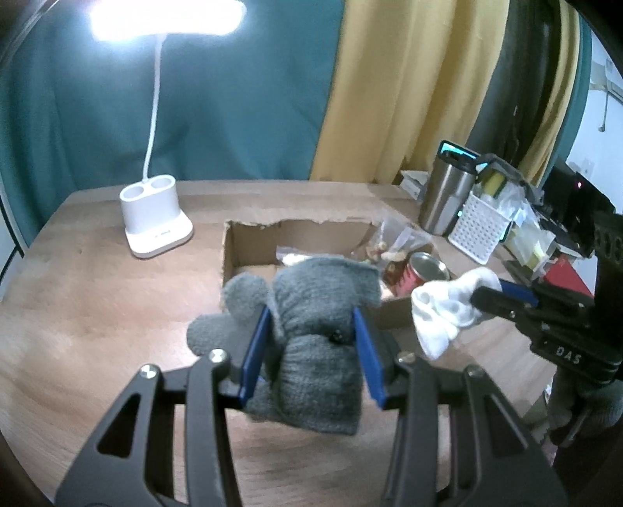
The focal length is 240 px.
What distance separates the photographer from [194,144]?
39.7 centimetres

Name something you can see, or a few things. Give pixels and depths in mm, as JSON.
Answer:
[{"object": "grey sock", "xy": [319, 312], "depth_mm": 111}, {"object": "cardboard box", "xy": [253, 250], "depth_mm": 281}, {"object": "white sock", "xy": [448, 308], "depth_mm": 147}]

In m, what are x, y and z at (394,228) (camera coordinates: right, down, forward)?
(0.103, -0.030, 0.281)

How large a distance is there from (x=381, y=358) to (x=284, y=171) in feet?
1.59

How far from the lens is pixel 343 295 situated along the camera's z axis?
120mm

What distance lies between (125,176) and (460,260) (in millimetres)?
713

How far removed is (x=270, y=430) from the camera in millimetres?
159

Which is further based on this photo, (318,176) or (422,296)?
(318,176)

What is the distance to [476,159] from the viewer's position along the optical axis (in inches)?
14.67

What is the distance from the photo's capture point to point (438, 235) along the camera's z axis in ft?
1.45

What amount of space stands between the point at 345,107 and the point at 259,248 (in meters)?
0.34

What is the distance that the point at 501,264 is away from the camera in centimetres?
40.5

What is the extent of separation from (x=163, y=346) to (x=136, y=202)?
19.5 centimetres

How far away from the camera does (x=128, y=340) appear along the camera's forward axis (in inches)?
7.22

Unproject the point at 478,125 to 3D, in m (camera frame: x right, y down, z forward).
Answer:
(0.704, -0.530, 0.707)

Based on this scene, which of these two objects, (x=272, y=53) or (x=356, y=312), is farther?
(x=272, y=53)

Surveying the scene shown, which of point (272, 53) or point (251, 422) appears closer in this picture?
point (251, 422)

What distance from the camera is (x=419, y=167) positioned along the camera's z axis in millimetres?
606
